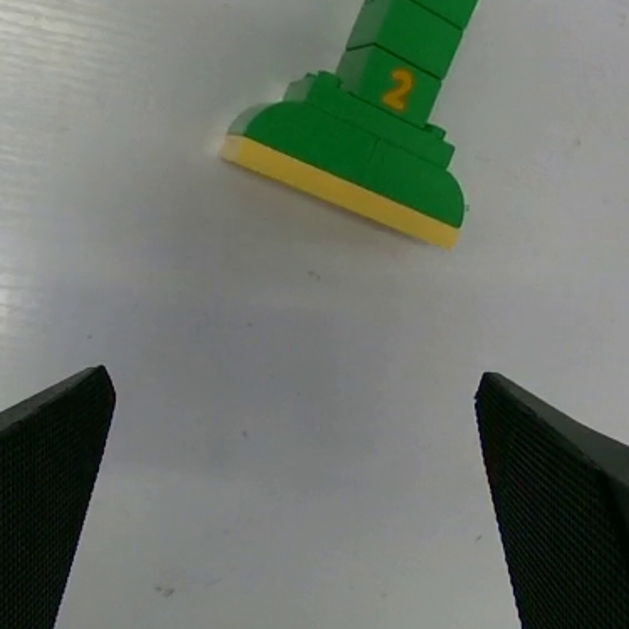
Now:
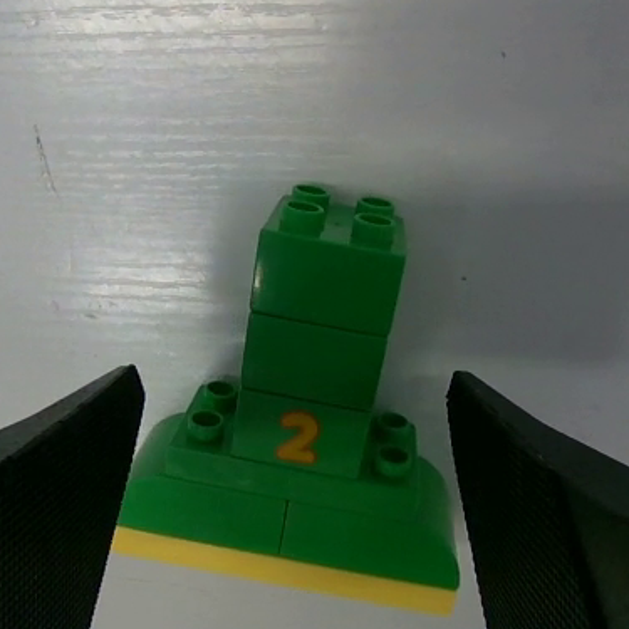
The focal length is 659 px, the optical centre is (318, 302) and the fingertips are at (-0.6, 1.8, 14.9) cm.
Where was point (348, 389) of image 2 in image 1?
[435, 62]
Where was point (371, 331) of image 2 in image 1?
[456, 24]
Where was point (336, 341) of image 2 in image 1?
[437, 25]
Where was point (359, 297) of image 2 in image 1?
out of view
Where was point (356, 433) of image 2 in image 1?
[430, 95]
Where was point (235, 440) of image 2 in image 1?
[357, 82]
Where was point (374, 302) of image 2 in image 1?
[463, 4]
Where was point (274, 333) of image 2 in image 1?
[403, 10]
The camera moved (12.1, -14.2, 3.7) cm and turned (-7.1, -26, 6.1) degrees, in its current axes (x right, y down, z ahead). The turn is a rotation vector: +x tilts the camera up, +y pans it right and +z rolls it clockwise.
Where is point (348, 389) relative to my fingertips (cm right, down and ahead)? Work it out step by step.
Match in image 1: (435, 62)
Lens distortion: small
Without the rotation = (435, 62) rotated by (7.1, 26, -6.1) degrees = (776, -135)
Disparity in y = -135 - 389 = -524 px
Pixels from centre = -135 - 302 = -437 px
Depth = (focal length × move down - pixels from centre × move ahead) / disparity = (659 × (-14.2) - (-437) × 3.7) / (-524) = (-9357.8 - (-1616.9)) / (-524) = -7740.9 / (-524) = 14.8 cm
Right of the camera = (x - centre x) × depth / focal length = (348 - 318) × 14.8 / 659 = 0.7 cm
Down from the camera = (y - centre y) × depth / focal length = (389 - 302) × 14.8 / 659 = 2.0 cm
Offset = (right, down, depth) - fingertips = (0.7, 2.0, 14.8) - (-0.6, 1.8, 14.9) = (1.3, 0.2, -0.1) cm
Is that point where the fingertips would close? yes
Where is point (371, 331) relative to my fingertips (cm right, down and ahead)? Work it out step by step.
Match in image 1: (456, 24)
Lens distortion: small
Without the rotation = (456, 24) rotated by (7.1, 26, -6.1) degrees = (806, -197)
Disparity in y = -197 - 331 = -528 px
Pixels from centre = -197 - 302 = -499 px
Depth = (focal length × move down - pixels from centre × move ahead) / disparity = (659 × (-14.2) - (-499) × 3.7) / (-528) = (-9357.8 - (-1846.3)) / (-528) = -7511.5 / (-528) = 14.2 cm
Right of the camera = (x - centre x) × depth / focal length = (371 - 318) × 14.2 / 659 = 1.1 cm
Down from the camera = (y - centre y) × depth / focal length = (331 - 302) × 14.2 / 659 = 0.6 cm
Offset = (right, down, depth) - fingertips = (1.1, 0.6, 14.2) - (-0.6, 1.8, 14.9) = (1.7, -1.2, -0.7) cm
Is that point where the fingertips would close? maybe
